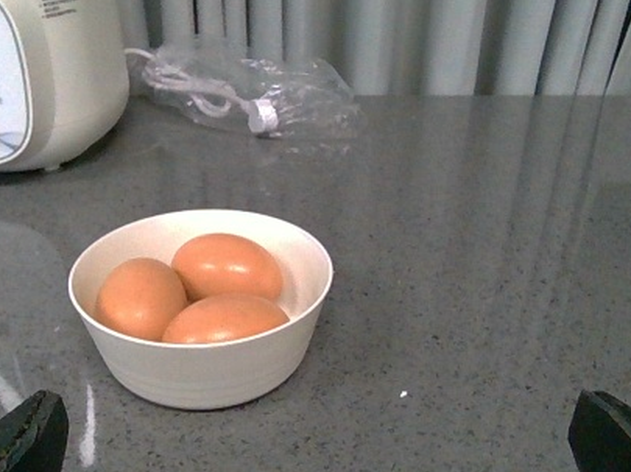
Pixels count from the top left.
what is distance of the bowl at (201, 373) to the camera
(in millimeters)
237
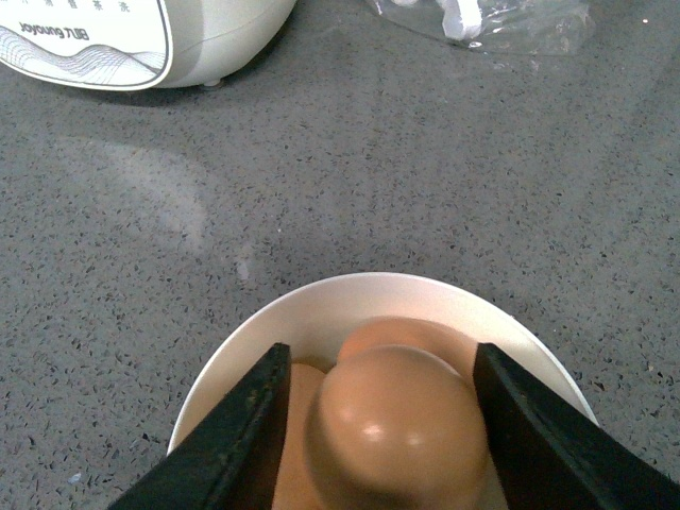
what is distance of point (610, 133) to the camera
(in millimeters)
260
